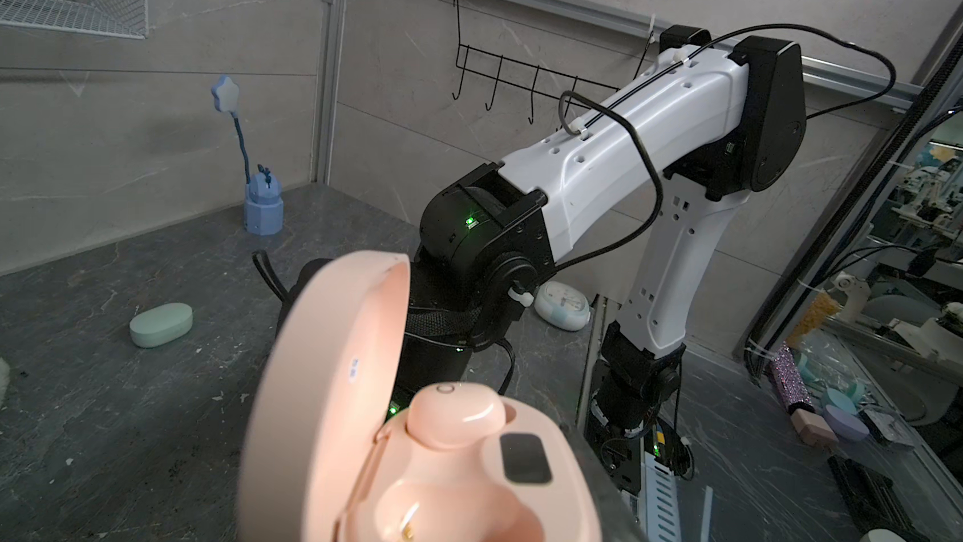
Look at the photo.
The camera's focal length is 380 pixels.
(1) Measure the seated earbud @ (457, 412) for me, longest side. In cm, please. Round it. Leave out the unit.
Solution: 2
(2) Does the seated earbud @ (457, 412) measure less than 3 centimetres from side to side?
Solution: yes
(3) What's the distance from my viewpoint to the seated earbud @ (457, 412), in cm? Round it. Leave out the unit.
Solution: 8
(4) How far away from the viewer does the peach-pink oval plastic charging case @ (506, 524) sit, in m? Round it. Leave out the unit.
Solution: 0.06
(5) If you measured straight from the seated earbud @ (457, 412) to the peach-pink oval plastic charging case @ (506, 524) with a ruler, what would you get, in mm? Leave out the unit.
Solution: 23
